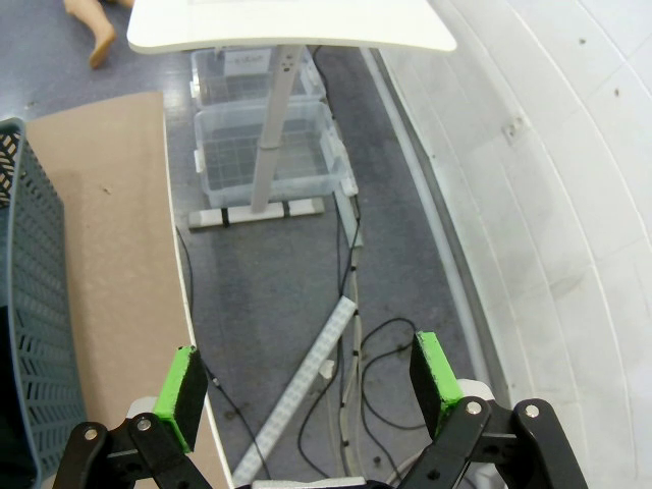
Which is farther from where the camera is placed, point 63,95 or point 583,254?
point 63,95

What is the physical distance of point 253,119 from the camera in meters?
1.398

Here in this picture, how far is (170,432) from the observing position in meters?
0.096

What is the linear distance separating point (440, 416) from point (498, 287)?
1305 millimetres

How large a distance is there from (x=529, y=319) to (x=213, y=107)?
4.487ft

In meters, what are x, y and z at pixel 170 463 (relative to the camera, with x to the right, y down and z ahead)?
(-0.039, 0.052, 0.077)

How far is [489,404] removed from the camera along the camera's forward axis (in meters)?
0.088

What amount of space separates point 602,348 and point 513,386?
452mm

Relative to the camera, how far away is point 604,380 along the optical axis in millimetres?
816

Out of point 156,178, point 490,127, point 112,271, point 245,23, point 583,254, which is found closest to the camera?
point 112,271

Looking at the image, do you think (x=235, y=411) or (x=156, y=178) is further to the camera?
(x=235, y=411)

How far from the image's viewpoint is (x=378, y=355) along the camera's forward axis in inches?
49.88

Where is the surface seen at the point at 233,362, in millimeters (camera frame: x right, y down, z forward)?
(-299, 352, 1158)

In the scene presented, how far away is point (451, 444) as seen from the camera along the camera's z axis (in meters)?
0.076

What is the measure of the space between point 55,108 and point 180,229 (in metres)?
0.938

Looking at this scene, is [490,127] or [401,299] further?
[401,299]

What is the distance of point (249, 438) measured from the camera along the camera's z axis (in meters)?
1.083

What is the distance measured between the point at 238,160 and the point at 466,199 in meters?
0.901

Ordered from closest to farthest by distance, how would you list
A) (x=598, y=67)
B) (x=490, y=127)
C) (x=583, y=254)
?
1. (x=598, y=67)
2. (x=583, y=254)
3. (x=490, y=127)

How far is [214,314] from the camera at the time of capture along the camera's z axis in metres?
1.196

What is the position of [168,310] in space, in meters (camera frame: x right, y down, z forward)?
(-0.149, 0.053, 0.330)

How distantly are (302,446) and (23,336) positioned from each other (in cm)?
108.3

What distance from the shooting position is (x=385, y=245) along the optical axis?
142.1cm
